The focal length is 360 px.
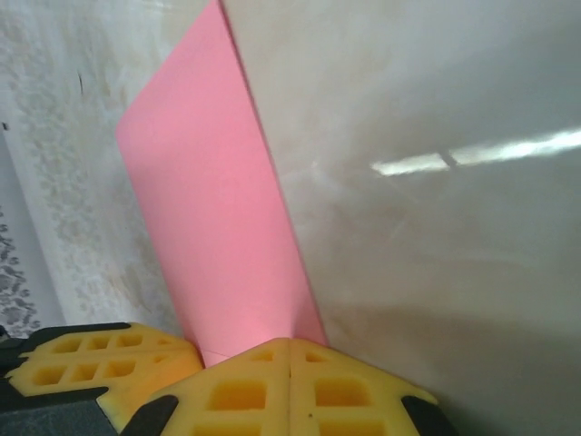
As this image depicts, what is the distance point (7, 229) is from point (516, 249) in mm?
726

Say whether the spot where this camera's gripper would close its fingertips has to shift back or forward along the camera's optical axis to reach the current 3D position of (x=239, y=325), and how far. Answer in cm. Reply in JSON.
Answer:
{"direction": "forward", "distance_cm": 2.4}

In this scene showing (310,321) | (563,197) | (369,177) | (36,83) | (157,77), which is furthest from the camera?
(36,83)

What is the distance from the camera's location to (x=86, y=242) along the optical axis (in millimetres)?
275

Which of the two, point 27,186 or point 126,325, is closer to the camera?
point 126,325

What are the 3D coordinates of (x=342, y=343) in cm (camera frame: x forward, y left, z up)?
(8.1, -1.2, -2.8)

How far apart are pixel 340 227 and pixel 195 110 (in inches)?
2.34

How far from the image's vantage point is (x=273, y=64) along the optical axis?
7.5cm

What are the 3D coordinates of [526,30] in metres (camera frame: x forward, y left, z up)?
(0.042, -0.028, 0.023)

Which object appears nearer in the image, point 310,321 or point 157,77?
point 310,321

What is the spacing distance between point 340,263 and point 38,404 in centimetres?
10.7

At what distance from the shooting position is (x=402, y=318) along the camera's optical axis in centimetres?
6.7

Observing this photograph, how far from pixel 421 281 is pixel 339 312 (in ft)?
0.078

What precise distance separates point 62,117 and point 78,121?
0.040m

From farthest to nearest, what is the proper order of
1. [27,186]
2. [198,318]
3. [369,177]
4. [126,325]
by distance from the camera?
[27,186]
[126,325]
[198,318]
[369,177]

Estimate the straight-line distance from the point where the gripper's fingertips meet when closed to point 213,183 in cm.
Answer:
5.4

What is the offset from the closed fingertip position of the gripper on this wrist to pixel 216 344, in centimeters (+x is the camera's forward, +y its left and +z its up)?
(4.2, 2.9, -1.1)

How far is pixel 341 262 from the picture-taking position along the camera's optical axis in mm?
75

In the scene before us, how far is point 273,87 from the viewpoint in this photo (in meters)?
0.077

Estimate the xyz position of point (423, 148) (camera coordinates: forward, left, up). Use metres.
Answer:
(0.056, -0.021, 0.011)

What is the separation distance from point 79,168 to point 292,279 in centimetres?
20.2

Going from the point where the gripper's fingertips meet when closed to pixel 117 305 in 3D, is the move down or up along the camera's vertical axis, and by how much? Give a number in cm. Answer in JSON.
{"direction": "down", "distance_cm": 2.4}

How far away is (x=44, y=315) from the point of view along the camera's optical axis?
0.605 m

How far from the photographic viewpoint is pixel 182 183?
0.400 feet

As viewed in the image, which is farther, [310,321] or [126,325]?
[126,325]

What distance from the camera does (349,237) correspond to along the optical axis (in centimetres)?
7.2

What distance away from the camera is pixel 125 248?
0.195 meters
